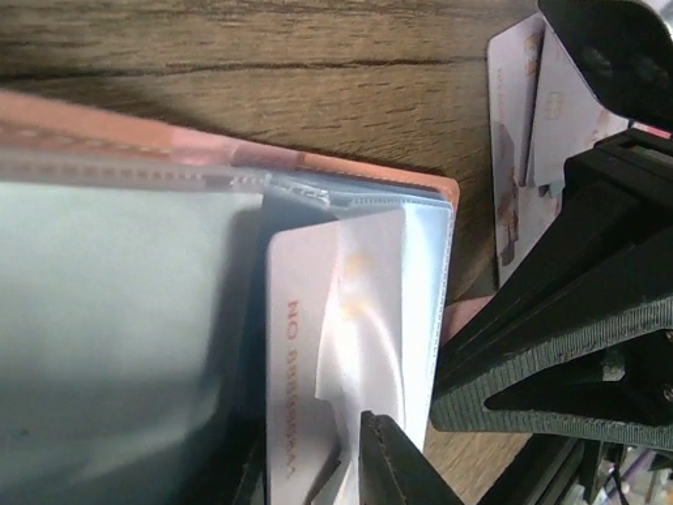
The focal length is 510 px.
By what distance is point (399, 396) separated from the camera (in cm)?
12.1

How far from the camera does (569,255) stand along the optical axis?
0.139 m

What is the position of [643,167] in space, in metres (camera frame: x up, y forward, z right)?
(0.024, 0.148, 0.087)

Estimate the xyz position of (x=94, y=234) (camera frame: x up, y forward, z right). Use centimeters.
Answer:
(0.2, 6.7, -3.2)

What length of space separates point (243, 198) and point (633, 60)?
91 millimetres

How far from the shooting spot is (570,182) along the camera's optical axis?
0.552 ft

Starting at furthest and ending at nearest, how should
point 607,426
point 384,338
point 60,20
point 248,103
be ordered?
point 607,426 → point 384,338 → point 248,103 → point 60,20

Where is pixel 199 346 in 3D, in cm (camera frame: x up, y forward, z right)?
(-1.5, 8.2, -2.2)

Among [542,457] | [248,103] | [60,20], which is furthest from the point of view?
[542,457]

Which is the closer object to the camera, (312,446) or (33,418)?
(33,418)

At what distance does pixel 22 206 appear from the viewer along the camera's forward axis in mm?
60

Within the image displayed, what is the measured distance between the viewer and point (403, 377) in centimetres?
12.2

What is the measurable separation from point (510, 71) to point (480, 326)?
7.5cm

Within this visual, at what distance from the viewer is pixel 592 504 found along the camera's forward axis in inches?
14.47

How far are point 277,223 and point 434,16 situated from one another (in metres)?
0.067

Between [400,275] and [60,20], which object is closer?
[60,20]

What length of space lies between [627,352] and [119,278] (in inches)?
5.53

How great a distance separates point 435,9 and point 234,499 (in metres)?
0.110

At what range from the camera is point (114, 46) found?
67 millimetres

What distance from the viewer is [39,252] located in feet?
0.203

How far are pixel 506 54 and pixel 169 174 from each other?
0.373 ft

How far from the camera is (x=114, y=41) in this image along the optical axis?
2.62 inches
